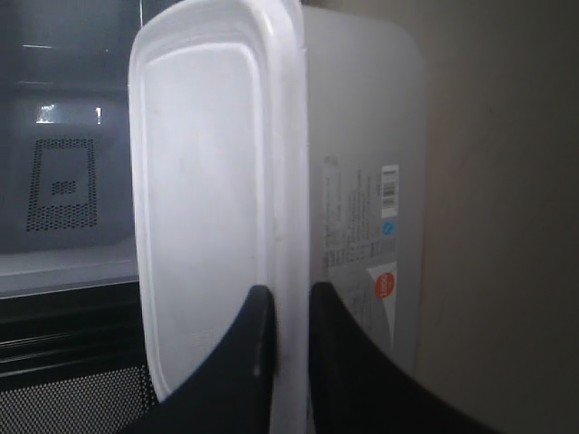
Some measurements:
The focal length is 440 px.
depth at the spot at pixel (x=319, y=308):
10.1 centimetres
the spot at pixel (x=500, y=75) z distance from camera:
12.9 centimetres
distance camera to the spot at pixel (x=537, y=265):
12.0 centimetres
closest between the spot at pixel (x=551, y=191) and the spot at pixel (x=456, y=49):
The spot at pixel (x=551, y=191)
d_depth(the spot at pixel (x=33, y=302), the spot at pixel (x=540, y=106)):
18.2 centimetres
